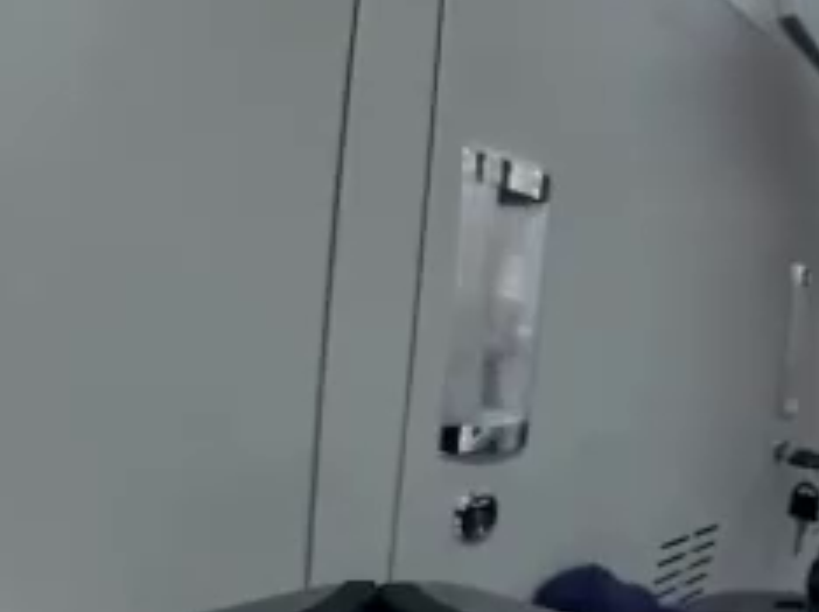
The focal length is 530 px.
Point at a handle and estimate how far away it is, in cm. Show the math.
Pixel: (491, 312)
Opposite edges: (483, 458), (508, 155)
Apparent span = sqrt((508 - 483)^2 + (458 - 155)^2) = 304 px
True span: about 11.3 cm
Distance = focal length * true span / apparent span = 530 * 11.3 / 304 = 19.7 cm
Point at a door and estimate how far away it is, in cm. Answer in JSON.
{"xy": [5, 243], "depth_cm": 11.7}
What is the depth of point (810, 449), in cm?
36.7
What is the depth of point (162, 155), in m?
0.132
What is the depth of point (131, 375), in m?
0.135
